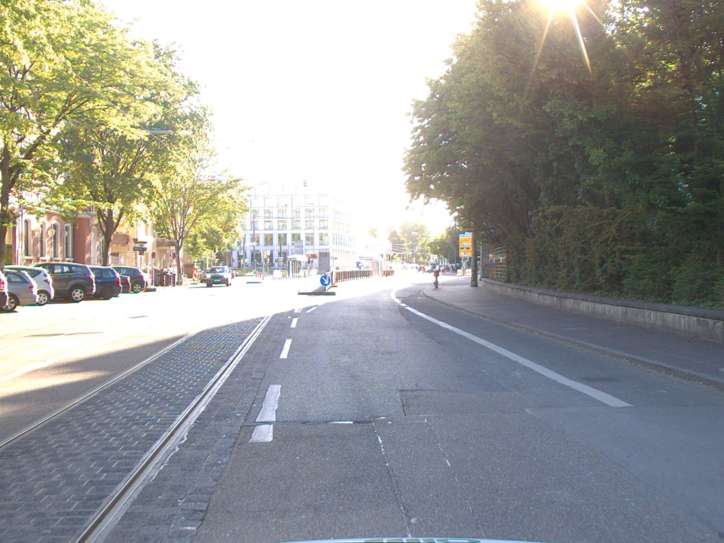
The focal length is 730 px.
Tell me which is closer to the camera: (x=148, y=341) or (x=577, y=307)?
(x=148, y=341)

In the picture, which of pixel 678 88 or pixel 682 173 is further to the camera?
pixel 682 173

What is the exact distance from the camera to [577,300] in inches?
886

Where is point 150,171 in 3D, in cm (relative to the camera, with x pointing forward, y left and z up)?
(3943, 1128, 508)

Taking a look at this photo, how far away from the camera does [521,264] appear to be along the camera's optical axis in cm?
3720

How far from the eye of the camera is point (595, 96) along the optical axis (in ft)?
51.2

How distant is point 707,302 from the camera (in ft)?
51.4

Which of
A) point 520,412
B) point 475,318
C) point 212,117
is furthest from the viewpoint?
point 212,117

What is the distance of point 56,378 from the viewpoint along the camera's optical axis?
10472 millimetres

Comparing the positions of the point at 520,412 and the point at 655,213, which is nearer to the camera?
the point at 520,412

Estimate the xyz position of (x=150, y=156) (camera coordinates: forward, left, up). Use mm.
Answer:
(40708, 11660, 6037)

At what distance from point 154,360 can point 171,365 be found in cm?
89

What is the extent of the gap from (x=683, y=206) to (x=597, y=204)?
7428 millimetres

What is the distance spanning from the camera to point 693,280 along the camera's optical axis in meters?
16.9

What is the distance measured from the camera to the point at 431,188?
125ft

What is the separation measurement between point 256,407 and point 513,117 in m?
12.5

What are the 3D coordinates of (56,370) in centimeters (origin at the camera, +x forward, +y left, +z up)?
(1142, 471, -146)

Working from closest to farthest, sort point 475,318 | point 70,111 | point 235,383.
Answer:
1. point 235,383
2. point 475,318
3. point 70,111

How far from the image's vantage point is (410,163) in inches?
1307

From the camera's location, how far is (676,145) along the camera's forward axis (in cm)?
1501

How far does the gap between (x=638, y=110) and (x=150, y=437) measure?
13384 millimetres

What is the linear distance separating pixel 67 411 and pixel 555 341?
1047 cm

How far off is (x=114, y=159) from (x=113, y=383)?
30.1 meters
